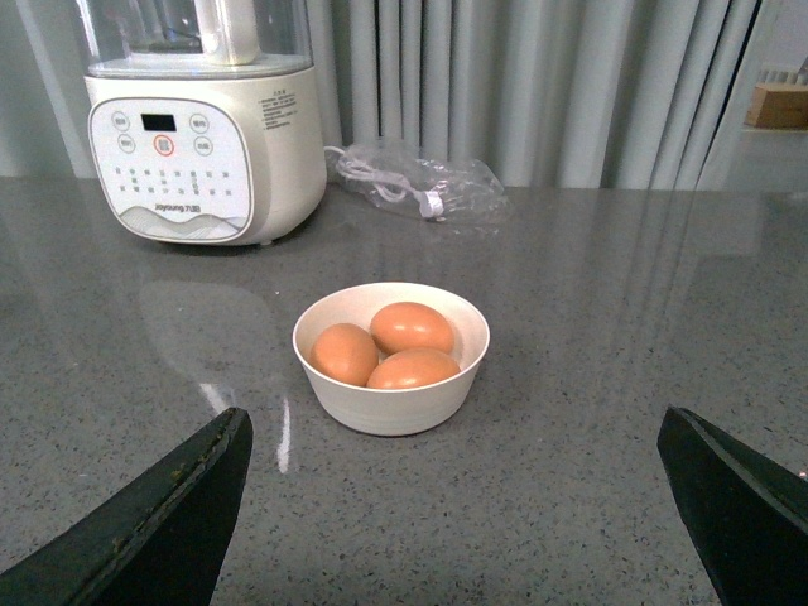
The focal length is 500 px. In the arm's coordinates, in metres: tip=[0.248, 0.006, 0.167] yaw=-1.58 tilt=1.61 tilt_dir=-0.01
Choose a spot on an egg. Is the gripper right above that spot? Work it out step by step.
Egg: pixel (344, 354)
Where the gripper would land: below the image
Gap right in the image ≈ -0.046 m
Gap up in the image ≈ 0.168 m
Image right, in the arm's axes = (cos(yaw), sin(yaw)) = (cos(-1.58), sin(-1.58)) = (-0.009, -1.000)
Image up, in the arm's axes = (-sin(yaw), cos(yaw)) = (1.000, -0.009)
Move = gap right × image right + gap up × image up = -0.046 × (-0.009, -1.000) + 0.168 × (1.000, -0.009) = (0.168, 0.044) m
Goal = tip + move = (0.248, 0.006) + (0.168, 0.044) = (0.416, 0.050) m
Distance to move = √(0.168² + 0.044²) = 0.174 m
Lined up (within 0.02 m)? 0.174 ≥ 0.02, so no
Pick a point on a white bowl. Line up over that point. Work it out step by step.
White bowl: pixel (371, 410)
Where the gripper would land: below the image
Gap right in the image ≈ -0.028 m
Gap up in the image ≈ 0.135 m
Image right, in the arm's axes = (cos(yaw), sin(yaw)) = (cos(-1.58), sin(-1.58)) = (-0.009, -1.000)
Image up, in the arm's axes = (-sin(yaw), cos(yaw)) = (1.000, -0.009)
Move = gap right × image right + gap up × image up = -0.028 × (-0.009, -1.000) + 0.135 × (1.000, -0.009) = (0.135, 0.027) m
Goal = tip + move = (0.248, 0.006) + (0.135, 0.027) = (0.383, 0.033) m
Distance to move = √(0.135² + 0.027²) = 0.138 m
Lined up to begin with (within 0.02 m)? 0.138 ≥ 0.02, so no
